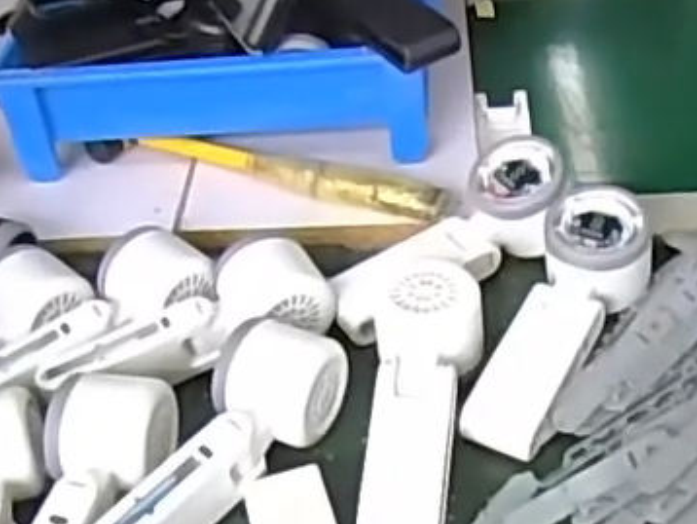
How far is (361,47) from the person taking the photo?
0.70 meters

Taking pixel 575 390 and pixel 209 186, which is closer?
pixel 575 390

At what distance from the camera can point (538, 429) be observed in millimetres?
569

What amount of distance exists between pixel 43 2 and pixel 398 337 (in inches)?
14.20

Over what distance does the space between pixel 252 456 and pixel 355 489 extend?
55mm

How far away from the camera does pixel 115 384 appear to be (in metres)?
0.57

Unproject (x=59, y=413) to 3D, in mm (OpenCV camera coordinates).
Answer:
(-148, 77, 564)

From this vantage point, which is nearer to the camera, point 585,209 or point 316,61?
point 585,209

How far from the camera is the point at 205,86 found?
74.3cm

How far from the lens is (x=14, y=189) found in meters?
0.78

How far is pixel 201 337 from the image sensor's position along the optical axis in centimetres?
62.2

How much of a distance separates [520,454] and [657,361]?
90 mm

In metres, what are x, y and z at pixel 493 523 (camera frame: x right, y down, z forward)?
(0.070, 0.126, 0.541)

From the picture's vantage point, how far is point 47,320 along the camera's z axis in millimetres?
640

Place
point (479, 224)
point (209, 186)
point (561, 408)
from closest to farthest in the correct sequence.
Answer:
point (561, 408) < point (479, 224) < point (209, 186)

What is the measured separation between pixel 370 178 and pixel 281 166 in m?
0.07

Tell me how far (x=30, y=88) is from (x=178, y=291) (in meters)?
0.20

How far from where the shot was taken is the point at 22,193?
30.48 inches

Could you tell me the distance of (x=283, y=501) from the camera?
1.785 feet

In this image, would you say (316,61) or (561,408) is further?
(316,61)

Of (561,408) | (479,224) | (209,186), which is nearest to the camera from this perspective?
(561,408)

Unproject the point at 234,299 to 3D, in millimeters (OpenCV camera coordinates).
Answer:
(-65, 21, 630)
